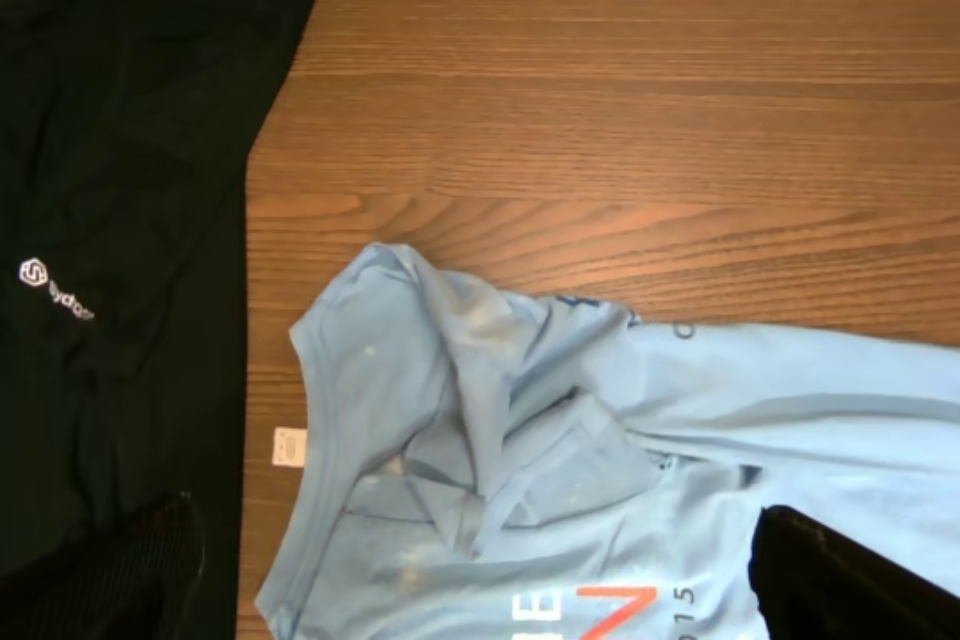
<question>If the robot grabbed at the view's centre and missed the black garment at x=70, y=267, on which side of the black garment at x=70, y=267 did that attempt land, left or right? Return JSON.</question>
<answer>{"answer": "right"}</answer>
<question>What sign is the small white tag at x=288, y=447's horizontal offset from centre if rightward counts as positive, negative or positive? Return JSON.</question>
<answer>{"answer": "negative"}</answer>
